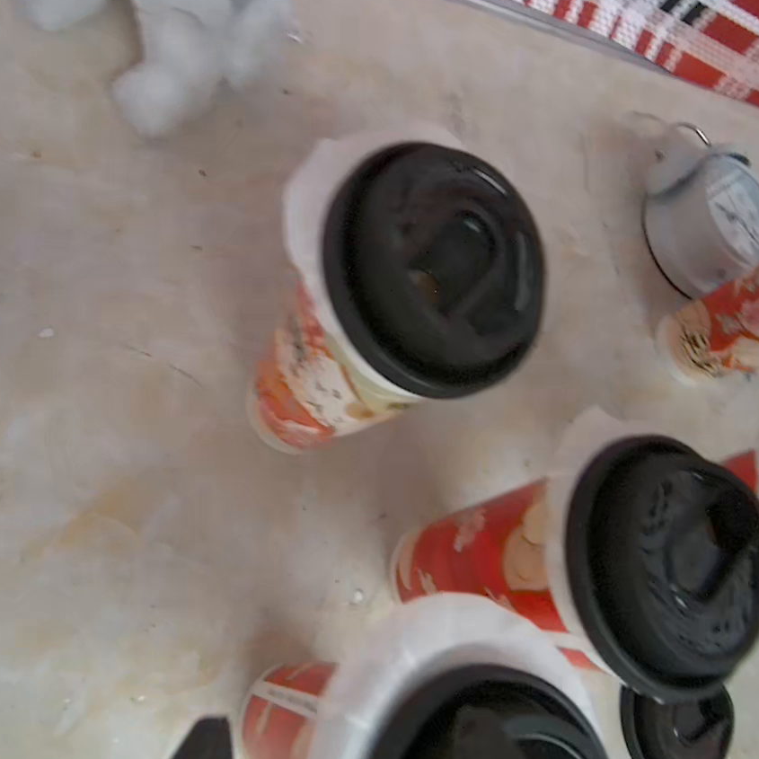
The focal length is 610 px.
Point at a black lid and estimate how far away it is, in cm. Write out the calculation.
Pixel: (436, 269)
Edges: (388, 150), (483, 388)
Size in the image = sqrt((483 - 388)**2 + (388 - 150)**2) = 256 px
True size ~ 8.3 cm
Depth = focal length * true size / size in the image = 610 * 8.3 / 256 = 19.8 cm
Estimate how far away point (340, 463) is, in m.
0.375
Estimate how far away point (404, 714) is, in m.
0.170
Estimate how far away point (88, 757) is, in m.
0.284
